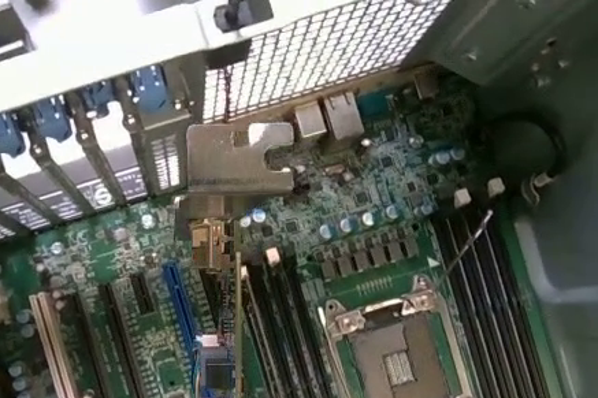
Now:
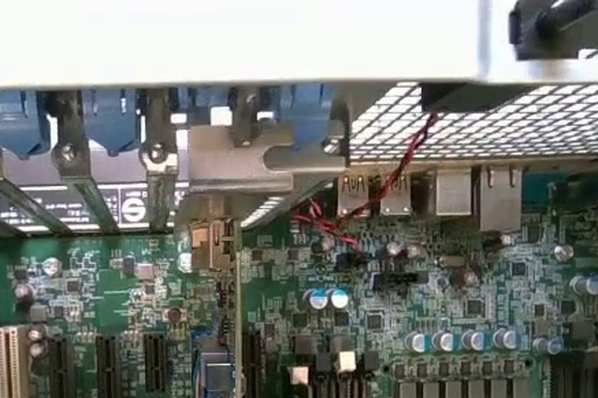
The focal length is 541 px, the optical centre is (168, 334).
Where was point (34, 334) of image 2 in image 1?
[56, 294]
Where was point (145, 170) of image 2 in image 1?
[82, 148]
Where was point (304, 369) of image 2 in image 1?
[243, 268]
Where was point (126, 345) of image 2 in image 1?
[121, 289]
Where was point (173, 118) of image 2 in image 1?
[88, 115]
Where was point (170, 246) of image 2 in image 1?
[134, 213]
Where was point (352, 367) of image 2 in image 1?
[277, 258]
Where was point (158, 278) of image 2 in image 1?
[131, 237]
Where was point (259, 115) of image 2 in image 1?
[134, 100]
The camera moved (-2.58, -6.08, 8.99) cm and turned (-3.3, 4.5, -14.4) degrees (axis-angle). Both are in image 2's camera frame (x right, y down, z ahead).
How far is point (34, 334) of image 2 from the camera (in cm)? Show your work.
Match in image 1: (56, 294)
Lens distortion: small
Without the rotation = (56, 294) rotated by (3.3, -4.5, 14.4) degrees = (28, 229)
Disparity in y = 229 - 334 = -105 px
Pixels from centre = 229 - 334 = -105 px
Depth = (focal length * move down - pixels from centre * move ahead) / disparity = (541 * (-6.08) - (-105) * 8.99) / (-105) = (-3289.28 - (-943.95)) / (-105) = -2345.33 / (-105) = 22.3 cm
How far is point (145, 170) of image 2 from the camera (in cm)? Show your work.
Match in image 1: (82, 148)
Lens distortion: small
Without the rotation = (82, 148) rotated by (3.3, -4.5, 14.4) degrees = (91, 88)
Disparity in y = 88 - 170 = -82 px
Pixels from centre = 88 - 334 = -246 px
Depth = (focal length * move down - pixels from centre * move ahead) / disparity = (541 * (-6.08) - (-246) * 8.99) / (-82) = (-3289.28 - (-2211.54)) / (-82) = -1077.74 / (-82) = 13.1 cm
